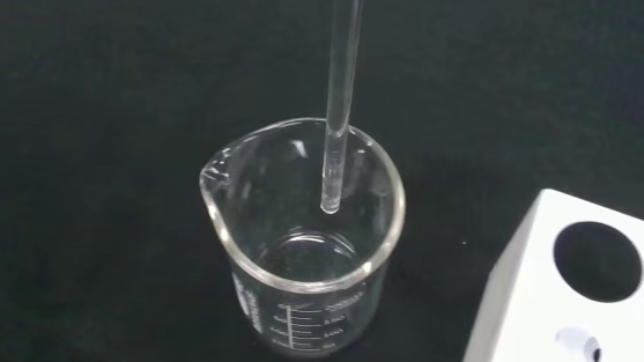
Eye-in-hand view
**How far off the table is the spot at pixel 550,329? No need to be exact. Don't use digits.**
Eighty-seven millimetres

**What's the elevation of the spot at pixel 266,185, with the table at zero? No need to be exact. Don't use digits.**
Sixty-nine millimetres

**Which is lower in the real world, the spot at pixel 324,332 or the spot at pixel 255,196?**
The spot at pixel 324,332

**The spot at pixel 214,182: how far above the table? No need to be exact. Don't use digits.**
Ninety-one millimetres

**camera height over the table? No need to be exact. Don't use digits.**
Three hundred twenty-one millimetres

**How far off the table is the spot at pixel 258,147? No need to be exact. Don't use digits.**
Ninety-one millimetres

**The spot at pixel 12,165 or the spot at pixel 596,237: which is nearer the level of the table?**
The spot at pixel 12,165

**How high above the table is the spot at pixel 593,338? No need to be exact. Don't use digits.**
Eighty-five millimetres

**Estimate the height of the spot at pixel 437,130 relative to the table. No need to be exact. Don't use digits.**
Zero millimetres

